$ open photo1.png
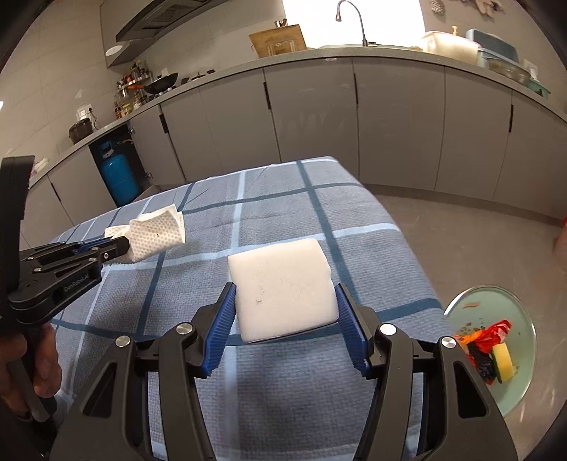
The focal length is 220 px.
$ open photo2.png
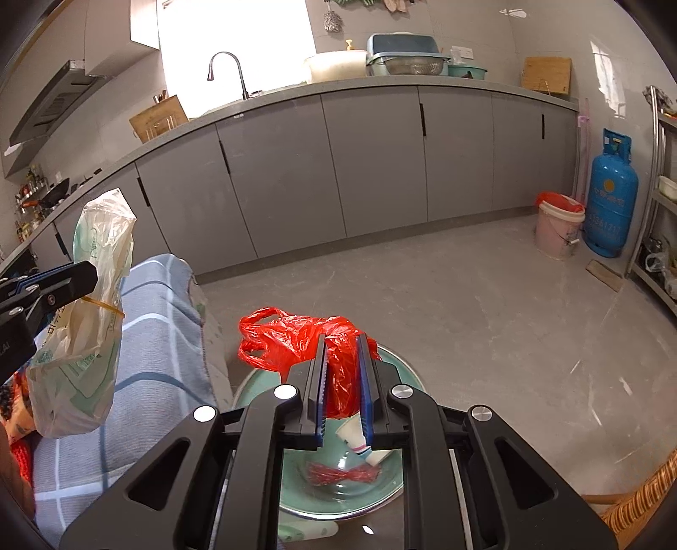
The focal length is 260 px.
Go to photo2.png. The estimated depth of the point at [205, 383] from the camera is 26.6 centimetres.
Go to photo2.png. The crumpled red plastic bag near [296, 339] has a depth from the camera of 13.8 centimetres.
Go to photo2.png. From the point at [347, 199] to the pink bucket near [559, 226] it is 97.4 centimetres.
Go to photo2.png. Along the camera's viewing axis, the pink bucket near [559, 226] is 82.6 centimetres out.
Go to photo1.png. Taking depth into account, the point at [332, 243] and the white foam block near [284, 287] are 12.1 centimetres apart.
